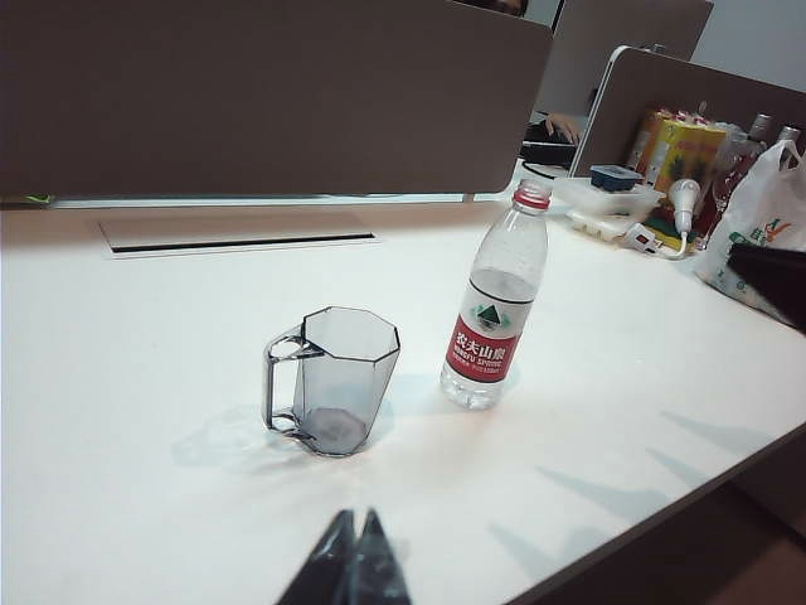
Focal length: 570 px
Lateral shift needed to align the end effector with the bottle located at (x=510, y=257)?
3.5 inches to the right
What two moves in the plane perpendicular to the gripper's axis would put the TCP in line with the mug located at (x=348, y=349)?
1.9 inches to the left and 7.4 inches down
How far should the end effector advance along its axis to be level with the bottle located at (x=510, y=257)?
15.4 inches
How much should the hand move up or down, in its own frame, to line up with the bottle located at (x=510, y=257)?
5.0 inches down
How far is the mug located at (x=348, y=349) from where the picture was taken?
19.0 inches
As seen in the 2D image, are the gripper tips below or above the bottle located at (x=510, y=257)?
below
